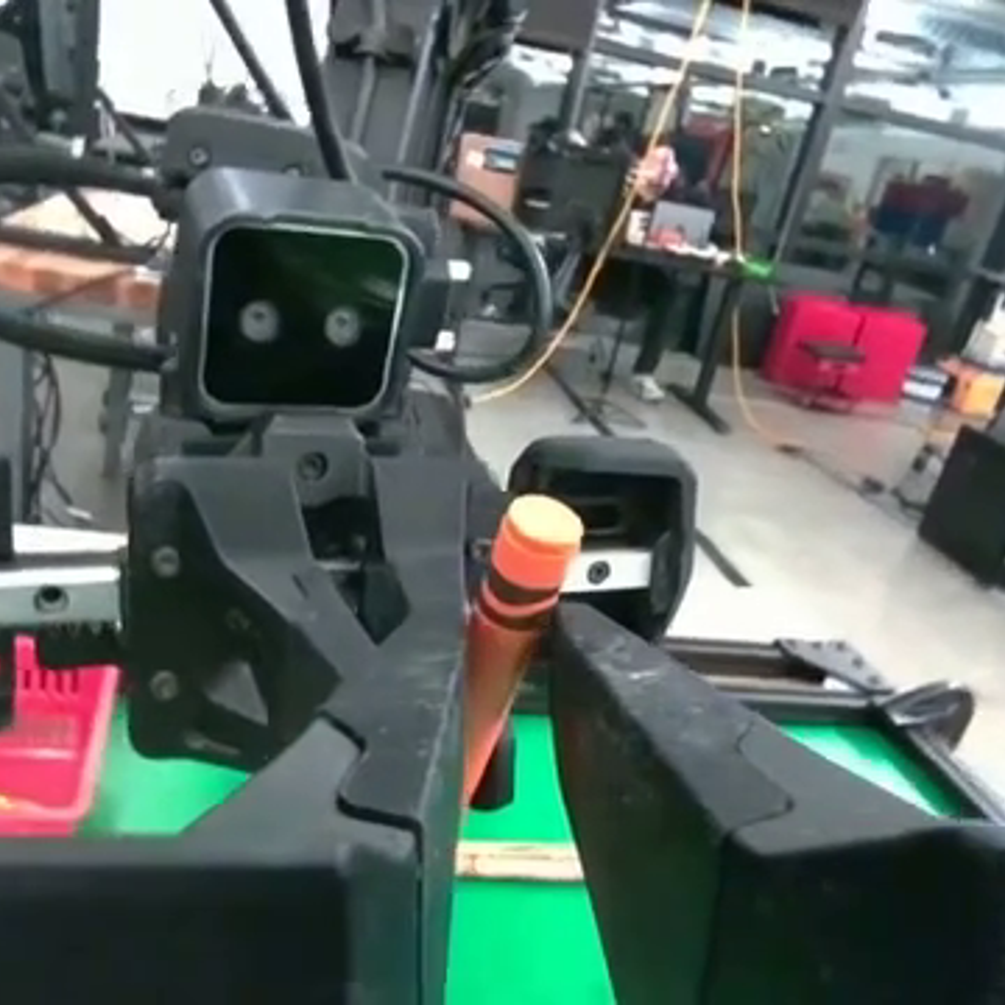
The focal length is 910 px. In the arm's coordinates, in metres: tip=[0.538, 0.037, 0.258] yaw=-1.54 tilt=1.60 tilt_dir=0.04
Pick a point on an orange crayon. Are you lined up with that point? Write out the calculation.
Orange crayon: pixel (537, 545)
Going straight down, the gripper lands at: (526, 648)
Error right in the picture ≈ -0.003 m
Error up in the picture ≈ -0.007 m (measured in the arm's xy plane; from this camera angle, the point appears above the landing spot)
Picture right, in the arm's axes = (cos(yaw), sin(yaw)) = (cos(-1.54), sin(-1.54)) = (0.031, -1.000)
Picture up, in the arm's axes = (-sin(yaw), cos(yaw)) = (1.000, 0.031)
Move = error right × picture right + error up × picture up = -0.003 × (0.031, -1.000) + (-0.007) × (1.000, 0.031) = (-0.007, 0.003) m
New position = tip + move = (0.538, 0.037) + (-0.007, 0.003) = (0.531, 0.040) m
Distance to move = √((-0.007)² + 0.003²) = 0.008 m
Lined up (within 0.02 m)? 0.008 < 0.02, so yes
